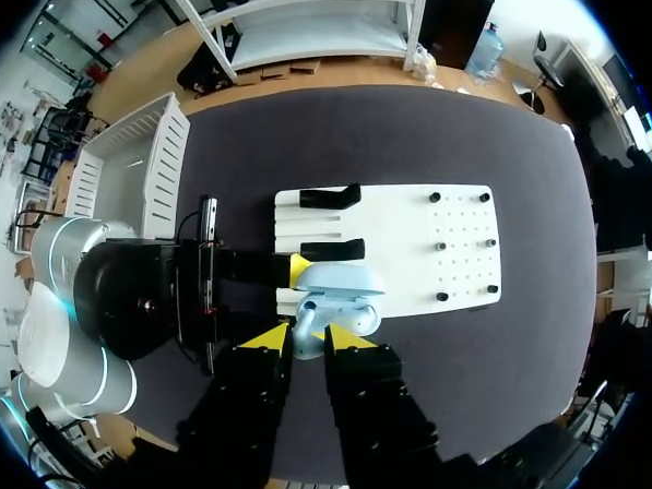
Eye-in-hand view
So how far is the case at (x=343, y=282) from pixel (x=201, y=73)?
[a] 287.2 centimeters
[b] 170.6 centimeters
b
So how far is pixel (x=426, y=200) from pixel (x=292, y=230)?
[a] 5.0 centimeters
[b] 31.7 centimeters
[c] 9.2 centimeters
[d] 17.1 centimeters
d
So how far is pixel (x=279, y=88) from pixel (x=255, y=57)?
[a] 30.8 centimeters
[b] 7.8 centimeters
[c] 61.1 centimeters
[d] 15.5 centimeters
a
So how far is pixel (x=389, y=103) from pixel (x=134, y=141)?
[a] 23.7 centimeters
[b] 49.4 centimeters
b
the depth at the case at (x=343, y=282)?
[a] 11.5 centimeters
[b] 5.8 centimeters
a
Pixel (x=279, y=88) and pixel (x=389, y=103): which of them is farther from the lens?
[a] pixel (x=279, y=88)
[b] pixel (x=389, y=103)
a
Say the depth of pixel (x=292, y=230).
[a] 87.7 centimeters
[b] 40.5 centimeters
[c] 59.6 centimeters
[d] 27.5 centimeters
d
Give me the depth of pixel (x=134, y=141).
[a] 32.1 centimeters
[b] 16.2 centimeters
a
